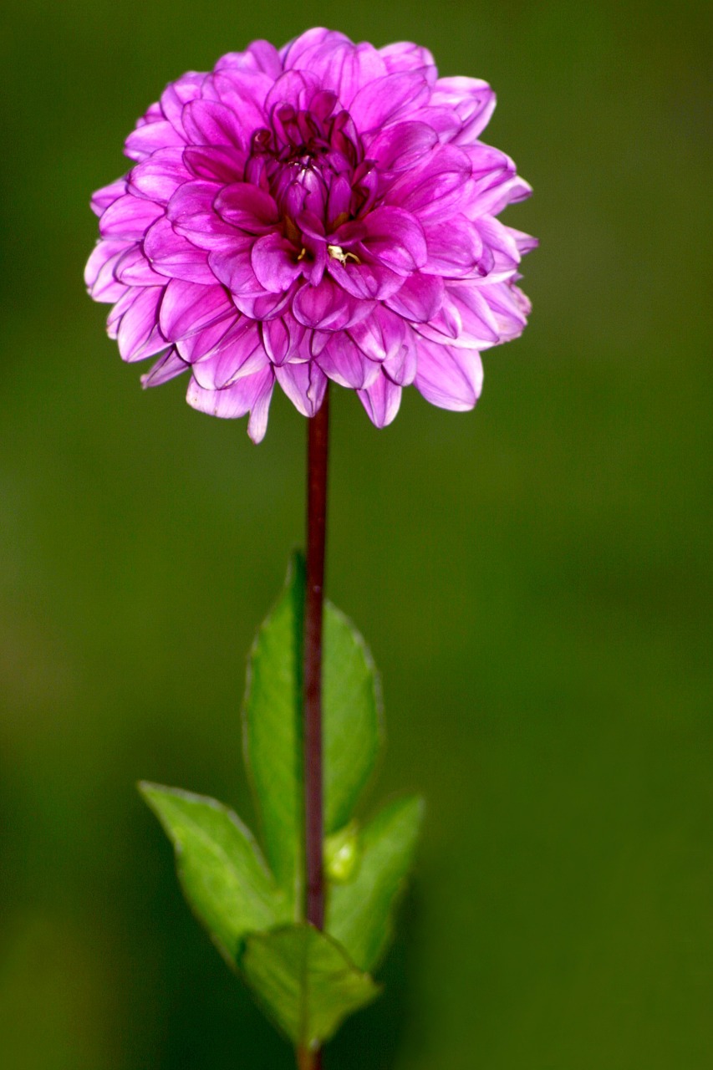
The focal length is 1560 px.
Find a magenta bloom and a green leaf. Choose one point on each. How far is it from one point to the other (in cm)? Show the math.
Magenta bloom: at (313, 231), depth ≈ 33.1 cm
Green leaf: at (286, 725), depth ≈ 39.8 cm
Offset across the image ≈ 11.3 cm
Depth offset = 39.8 - 33.1 = 6.7 cm
Straight-line distance = √(offset across the image² + depth offset²) = √(11.3² + 6.7²) = 13.1 cm
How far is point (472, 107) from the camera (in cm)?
34.2
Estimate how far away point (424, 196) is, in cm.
32.9
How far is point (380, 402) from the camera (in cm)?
33.6
